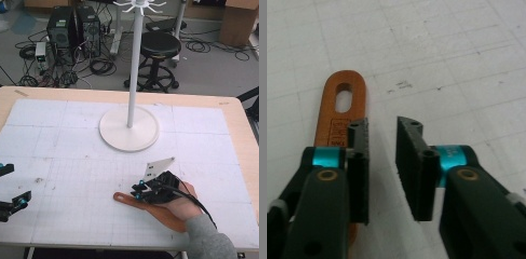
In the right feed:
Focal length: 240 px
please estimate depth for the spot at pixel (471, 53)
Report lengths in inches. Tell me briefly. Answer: The spot at pixel (471, 53) sits 6.3 in from the camera.
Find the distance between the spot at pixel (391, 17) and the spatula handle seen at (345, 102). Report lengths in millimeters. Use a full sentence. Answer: The spot at pixel (391, 17) and the spatula handle seen at (345, 102) sit about 77 mm from each other.
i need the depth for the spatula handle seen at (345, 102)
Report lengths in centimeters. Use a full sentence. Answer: From the viewpoint of this photo, the spatula handle seen at (345, 102) is 13.4 cm away.
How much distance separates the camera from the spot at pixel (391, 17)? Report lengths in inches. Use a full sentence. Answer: The spot at pixel (391, 17) has a depth from the camera of 6.6 in.
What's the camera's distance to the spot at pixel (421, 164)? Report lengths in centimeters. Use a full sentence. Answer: Along the camera's viewing axis, the spot at pixel (421, 164) is 7.4 cm out.
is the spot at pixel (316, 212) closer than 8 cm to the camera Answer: Yes
